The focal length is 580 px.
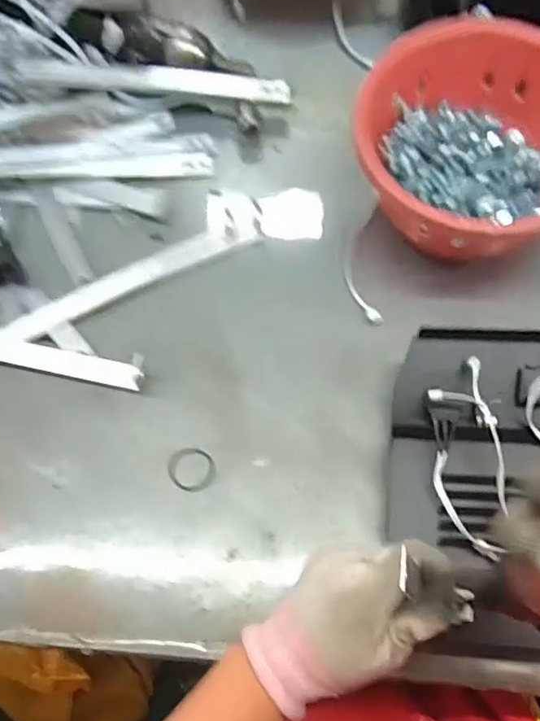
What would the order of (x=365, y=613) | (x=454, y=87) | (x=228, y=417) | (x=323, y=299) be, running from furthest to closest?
(x=454, y=87) → (x=323, y=299) → (x=228, y=417) → (x=365, y=613)

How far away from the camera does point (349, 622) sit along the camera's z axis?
0.281 metres

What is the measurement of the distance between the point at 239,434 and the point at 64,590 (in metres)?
0.160

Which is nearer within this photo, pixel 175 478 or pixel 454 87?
pixel 175 478

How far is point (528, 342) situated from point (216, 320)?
0.719ft

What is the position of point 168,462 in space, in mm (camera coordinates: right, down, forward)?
(-72, 77, 411)

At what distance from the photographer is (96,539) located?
37.5cm

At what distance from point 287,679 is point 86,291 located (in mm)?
325

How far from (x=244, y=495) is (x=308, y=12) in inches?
17.64

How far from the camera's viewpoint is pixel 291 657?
0.294 m

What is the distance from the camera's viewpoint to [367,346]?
446 millimetres

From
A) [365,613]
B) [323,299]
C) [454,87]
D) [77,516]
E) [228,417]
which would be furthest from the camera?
[454,87]

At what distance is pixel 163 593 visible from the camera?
36.0 centimetres

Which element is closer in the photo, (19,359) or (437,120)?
(19,359)

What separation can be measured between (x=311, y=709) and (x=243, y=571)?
178 mm

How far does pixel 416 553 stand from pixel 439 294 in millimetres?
258

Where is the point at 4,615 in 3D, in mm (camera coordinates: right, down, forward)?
(-177, 169, 355)

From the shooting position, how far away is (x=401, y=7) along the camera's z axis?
631 mm

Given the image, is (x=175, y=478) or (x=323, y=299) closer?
(x=175, y=478)

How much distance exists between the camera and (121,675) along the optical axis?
933 mm

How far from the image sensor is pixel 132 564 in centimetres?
36.6

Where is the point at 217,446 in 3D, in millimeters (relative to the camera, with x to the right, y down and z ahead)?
(-38, 66, 416)

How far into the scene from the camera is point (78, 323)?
465 millimetres
